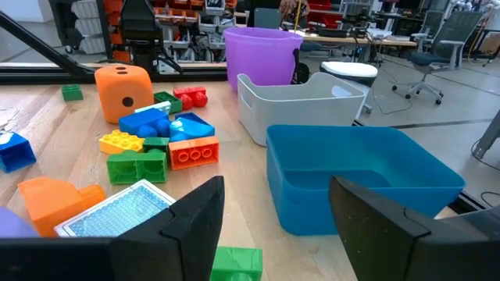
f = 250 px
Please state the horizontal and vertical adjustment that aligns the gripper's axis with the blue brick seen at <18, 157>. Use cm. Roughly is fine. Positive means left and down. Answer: (30, 7)
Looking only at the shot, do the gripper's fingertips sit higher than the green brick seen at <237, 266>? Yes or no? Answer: yes
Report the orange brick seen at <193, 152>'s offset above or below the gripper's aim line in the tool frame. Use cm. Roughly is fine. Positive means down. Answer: 7
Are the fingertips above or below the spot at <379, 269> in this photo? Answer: above
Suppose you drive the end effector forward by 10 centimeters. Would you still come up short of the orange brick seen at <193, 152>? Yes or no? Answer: yes
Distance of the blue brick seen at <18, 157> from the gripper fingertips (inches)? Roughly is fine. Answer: 14
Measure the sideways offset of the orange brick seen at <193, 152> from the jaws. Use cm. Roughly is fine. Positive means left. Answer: 9
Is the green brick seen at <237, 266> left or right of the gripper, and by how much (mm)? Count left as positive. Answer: 21
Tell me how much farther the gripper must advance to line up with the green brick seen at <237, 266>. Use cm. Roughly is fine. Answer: 5
